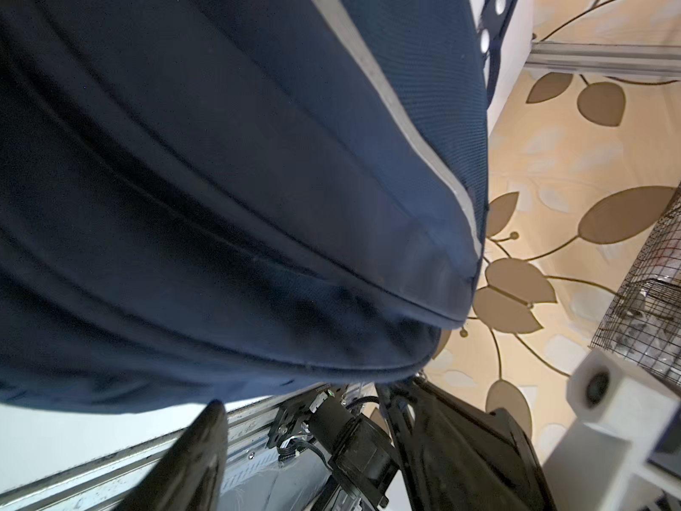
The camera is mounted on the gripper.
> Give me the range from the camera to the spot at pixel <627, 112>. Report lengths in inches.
It's roughly 23.2 inches from the lens.
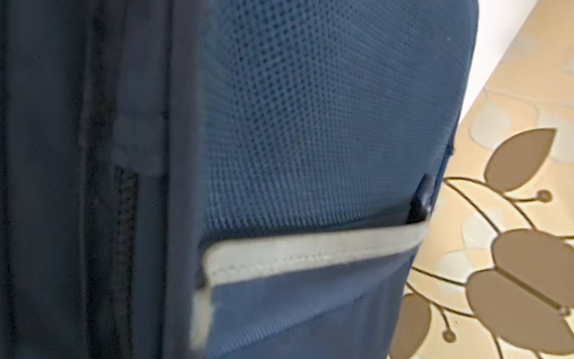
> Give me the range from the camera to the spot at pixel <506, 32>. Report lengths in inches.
It's roughly 26.2 inches from the lens.
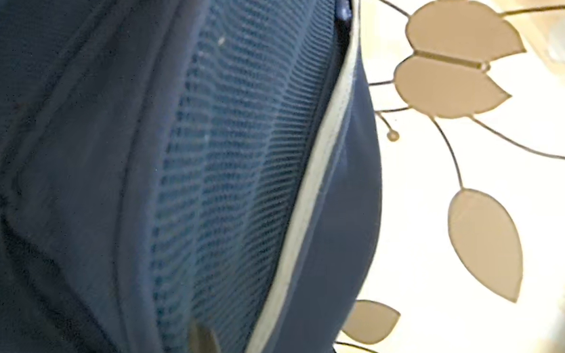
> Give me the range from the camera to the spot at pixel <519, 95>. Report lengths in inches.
It's roughly 25.8 inches from the lens.
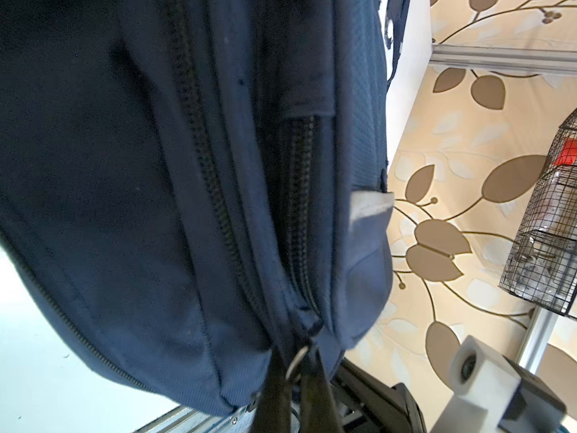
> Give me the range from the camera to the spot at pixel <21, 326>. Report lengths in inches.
It's roughly 6.3 inches from the lens.
